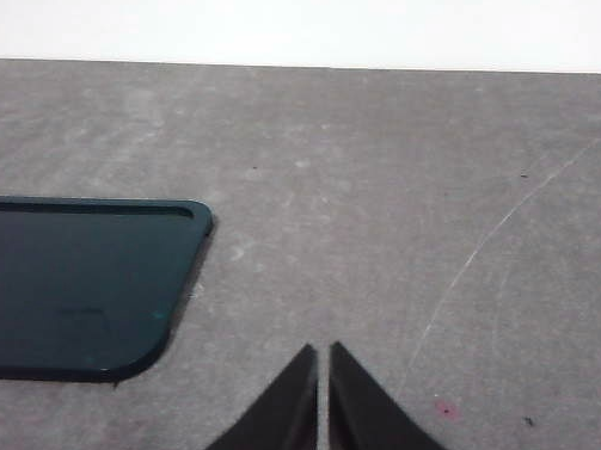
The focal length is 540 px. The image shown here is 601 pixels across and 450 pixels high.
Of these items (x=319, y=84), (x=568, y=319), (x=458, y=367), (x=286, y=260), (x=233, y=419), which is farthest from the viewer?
(x=319, y=84)

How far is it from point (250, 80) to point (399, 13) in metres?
0.196

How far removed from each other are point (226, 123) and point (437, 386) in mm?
360

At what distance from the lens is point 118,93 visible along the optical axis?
0.609 metres

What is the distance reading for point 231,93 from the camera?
23.93 inches

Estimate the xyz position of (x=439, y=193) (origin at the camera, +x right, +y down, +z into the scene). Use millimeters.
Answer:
(108, -24, 415)

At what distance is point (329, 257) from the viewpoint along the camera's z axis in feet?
1.140

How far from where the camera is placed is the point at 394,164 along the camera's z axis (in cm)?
46.0

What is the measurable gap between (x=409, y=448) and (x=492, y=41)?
66.5 cm

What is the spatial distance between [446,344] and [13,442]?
20.7cm

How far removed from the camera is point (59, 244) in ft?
1.174

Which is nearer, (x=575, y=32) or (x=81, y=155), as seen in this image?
(x=81, y=155)

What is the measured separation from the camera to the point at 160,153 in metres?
0.479

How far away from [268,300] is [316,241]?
0.217ft

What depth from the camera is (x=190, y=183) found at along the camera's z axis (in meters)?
0.434

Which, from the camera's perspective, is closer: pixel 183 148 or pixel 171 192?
pixel 171 192

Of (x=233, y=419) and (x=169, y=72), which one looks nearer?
(x=233, y=419)

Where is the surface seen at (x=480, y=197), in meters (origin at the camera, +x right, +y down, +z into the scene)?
(0.139, -0.021, 0.410)

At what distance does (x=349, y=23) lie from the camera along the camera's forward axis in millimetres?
657

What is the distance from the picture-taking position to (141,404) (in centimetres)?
25.2

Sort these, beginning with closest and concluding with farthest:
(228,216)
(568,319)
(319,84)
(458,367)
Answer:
(458,367)
(568,319)
(228,216)
(319,84)

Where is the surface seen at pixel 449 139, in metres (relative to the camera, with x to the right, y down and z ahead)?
(0.140, -0.081, 0.503)

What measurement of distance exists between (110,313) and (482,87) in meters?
0.495
